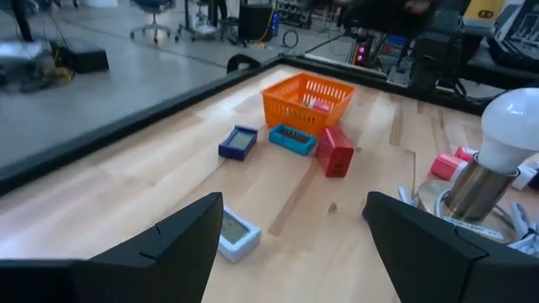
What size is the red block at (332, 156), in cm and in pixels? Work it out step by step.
Actual size ≈ 6.3 cm
Edges: (327, 176), (341, 129)
Size in the image = √((341 − 327)² + (176 − 129)²) = 49 px
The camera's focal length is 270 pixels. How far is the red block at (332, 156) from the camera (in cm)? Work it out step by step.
Distance from the camera = focal length × actual size / size in the image = 270 × 6.3 / 49 = 34.7 cm
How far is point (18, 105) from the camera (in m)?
2.06
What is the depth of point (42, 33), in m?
3.04
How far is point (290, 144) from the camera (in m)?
0.39
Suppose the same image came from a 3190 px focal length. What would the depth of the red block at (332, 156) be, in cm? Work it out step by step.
Distance from the camera = focal length × actual size / size in the image = 3190 × 6.3 / 49 = 410.1 cm
